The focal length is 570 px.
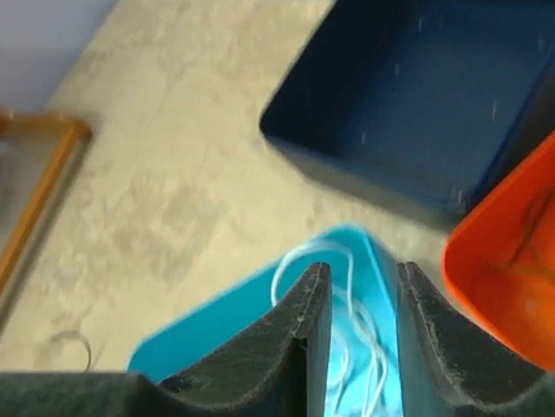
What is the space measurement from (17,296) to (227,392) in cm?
58.9

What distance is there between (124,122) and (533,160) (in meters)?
0.466

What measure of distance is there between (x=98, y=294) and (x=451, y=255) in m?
0.349

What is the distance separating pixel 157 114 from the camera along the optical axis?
0.608 metres

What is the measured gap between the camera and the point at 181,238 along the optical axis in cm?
50.0

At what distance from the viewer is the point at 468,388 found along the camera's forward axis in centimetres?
6.6

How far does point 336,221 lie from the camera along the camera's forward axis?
1.348 feet

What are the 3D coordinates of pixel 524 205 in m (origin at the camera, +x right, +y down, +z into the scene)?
(0.135, -0.002, 0.297)

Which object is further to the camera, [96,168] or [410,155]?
[96,168]

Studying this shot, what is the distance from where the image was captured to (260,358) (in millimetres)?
84

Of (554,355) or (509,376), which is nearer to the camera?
(509,376)

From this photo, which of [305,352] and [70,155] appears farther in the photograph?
[70,155]

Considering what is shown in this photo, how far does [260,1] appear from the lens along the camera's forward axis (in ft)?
1.959

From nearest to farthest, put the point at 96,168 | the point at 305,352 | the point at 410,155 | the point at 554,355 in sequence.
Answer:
1. the point at 305,352
2. the point at 554,355
3. the point at 410,155
4. the point at 96,168

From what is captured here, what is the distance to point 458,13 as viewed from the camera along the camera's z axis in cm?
43.0

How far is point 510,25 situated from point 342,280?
22.1 cm

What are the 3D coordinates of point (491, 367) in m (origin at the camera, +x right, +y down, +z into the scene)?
(0.029, 0.022, 0.075)

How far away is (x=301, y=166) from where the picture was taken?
1.356 ft

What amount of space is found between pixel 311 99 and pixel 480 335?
364 millimetres

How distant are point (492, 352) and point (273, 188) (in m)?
0.384

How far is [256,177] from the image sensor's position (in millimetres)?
480

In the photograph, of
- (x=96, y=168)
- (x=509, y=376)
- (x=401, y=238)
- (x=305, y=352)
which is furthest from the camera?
(x=96, y=168)

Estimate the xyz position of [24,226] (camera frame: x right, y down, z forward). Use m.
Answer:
(-0.245, 0.018, 0.606)
